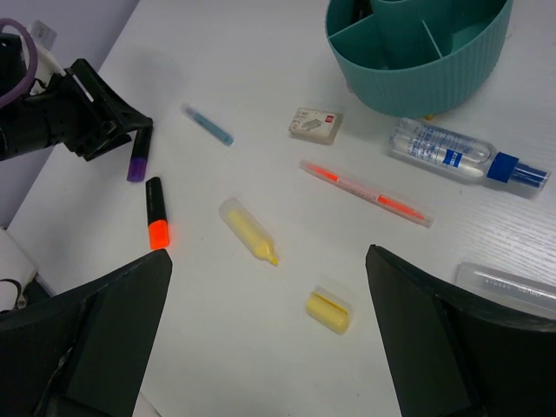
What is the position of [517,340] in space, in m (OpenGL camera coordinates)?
(0.038, -0.021, -0.055)

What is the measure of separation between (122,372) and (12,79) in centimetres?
35.7

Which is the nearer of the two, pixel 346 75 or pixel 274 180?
pixel 346 75

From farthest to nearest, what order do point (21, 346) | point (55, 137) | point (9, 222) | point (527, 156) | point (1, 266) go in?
1. point (9, 222)
2. point (1, 266)
3. point (55, 137)
4. point (527, 156)
5. point (21, 346)

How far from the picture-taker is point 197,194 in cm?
44.7

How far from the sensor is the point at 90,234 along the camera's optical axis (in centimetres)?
52.1

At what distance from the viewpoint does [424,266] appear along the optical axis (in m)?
0.302

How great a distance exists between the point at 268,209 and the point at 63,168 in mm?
442

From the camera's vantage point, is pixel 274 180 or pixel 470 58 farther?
pixel 274 180

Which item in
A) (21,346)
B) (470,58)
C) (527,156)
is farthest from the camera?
(527,156)

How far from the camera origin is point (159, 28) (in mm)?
607

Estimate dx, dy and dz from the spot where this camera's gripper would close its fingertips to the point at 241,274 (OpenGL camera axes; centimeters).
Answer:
(-3.8, -5.2, -23.3)

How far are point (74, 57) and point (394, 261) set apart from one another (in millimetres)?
735

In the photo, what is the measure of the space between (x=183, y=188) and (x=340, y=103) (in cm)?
23.0

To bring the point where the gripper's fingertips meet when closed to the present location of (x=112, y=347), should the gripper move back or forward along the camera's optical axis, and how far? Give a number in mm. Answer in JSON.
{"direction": "back", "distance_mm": 51}

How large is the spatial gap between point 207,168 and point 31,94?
20.7cm

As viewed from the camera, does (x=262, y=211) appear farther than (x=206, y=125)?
No

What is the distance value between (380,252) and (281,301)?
235 mm

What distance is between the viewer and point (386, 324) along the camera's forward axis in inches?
4.89

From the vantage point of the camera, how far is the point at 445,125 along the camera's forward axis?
32.9 cm

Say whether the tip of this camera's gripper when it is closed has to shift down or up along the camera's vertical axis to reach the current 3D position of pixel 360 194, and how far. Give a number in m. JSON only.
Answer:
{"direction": "up", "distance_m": 0.036}

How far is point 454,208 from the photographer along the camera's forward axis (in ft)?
0.998

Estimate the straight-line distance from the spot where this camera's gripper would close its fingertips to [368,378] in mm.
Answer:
209

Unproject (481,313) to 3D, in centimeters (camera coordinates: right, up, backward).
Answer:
(4.5, -2.3, -7.5)

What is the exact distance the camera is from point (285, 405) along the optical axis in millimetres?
319

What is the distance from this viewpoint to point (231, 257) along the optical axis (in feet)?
1.294

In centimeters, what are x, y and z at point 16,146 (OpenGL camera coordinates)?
(-27.2, 6.7, -35.1)
